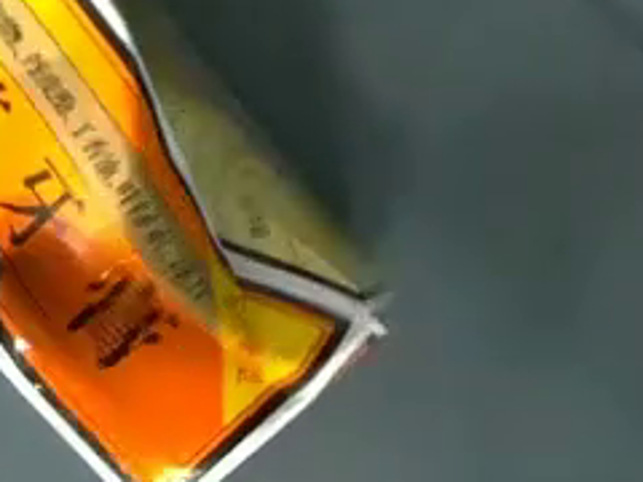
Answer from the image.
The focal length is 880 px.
Operator: How far off is the point at 354,207 from whoever took this picture?
Robot: ~17.7 centimeters
Operator: Can you tell if the point at 472,392 is more than 8 centimeters away from the camera? Reply YES or NO.
Robot: YES
Operator: What's nearer the camera in this picture, the point at 561,328 or the point at 178,223?
Robot: the point at 178,223
